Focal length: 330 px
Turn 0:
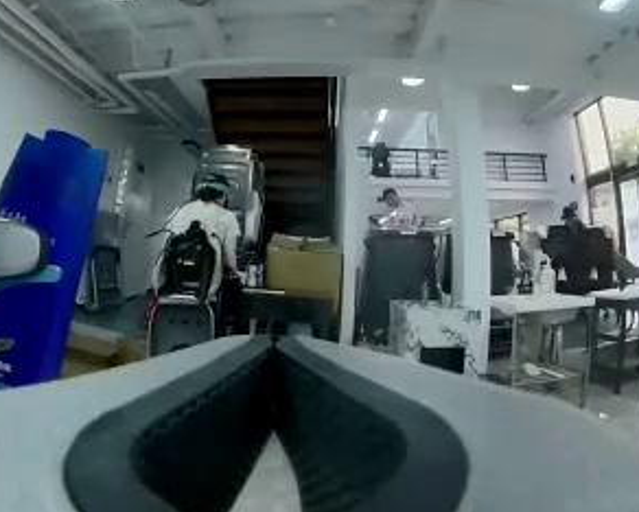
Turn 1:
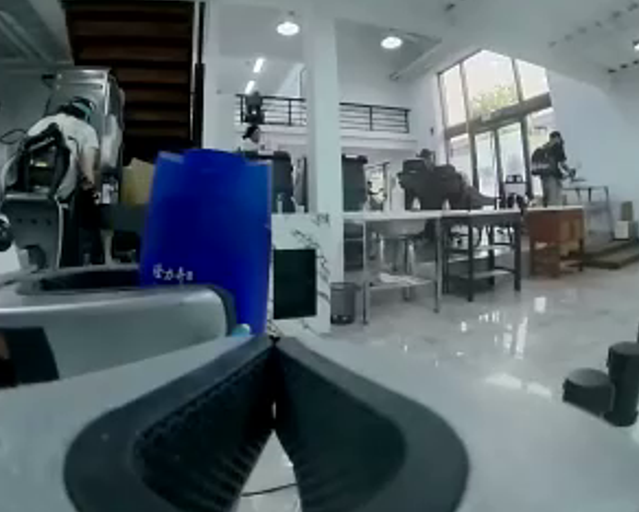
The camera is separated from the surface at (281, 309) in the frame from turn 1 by 6.5 feet.
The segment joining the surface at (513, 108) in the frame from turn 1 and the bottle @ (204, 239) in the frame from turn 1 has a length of 17.7 feet.
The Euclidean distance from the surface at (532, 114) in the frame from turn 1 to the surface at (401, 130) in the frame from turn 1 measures 6.6 feet.
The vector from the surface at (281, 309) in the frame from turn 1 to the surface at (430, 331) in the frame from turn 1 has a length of 3.3 feet.
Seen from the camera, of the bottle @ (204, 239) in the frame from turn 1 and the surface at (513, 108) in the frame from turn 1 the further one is the surface at (513, 108) in the frame from turn 1.
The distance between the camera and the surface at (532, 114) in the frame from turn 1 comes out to 13.8 feet.
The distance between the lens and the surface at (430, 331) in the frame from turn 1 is 7.3 feet.
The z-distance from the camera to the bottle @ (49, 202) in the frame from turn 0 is 0.4 feet.
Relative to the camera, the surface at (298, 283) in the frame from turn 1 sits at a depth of 6.5 feet.
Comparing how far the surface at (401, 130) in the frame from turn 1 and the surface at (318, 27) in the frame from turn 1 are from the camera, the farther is the surface at (401, 130) in the frame from turn 1.
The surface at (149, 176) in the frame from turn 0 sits 13.1 feet from the camera.
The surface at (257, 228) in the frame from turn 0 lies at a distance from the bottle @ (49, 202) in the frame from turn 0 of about 8.9 feet.
